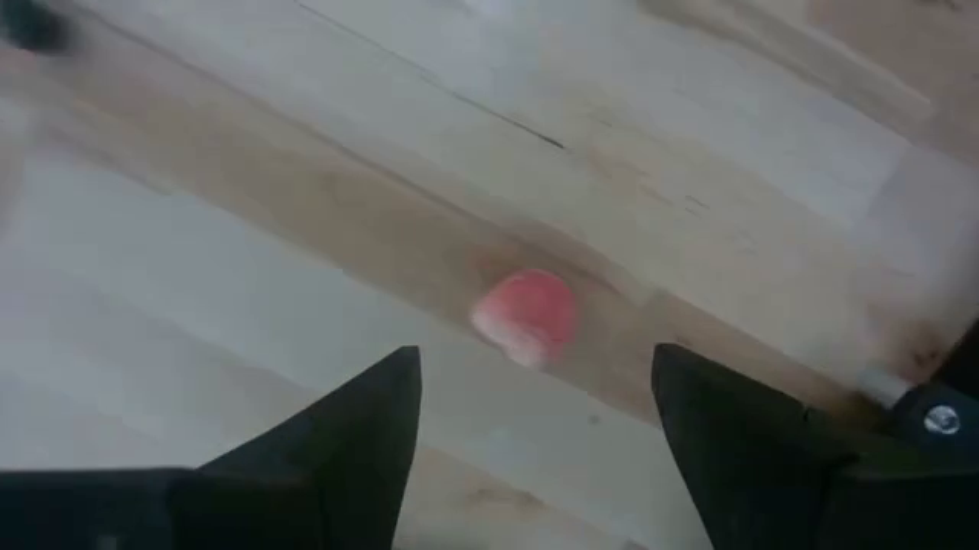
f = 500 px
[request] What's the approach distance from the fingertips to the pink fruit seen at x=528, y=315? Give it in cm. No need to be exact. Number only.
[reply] 4
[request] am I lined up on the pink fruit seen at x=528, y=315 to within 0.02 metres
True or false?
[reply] True
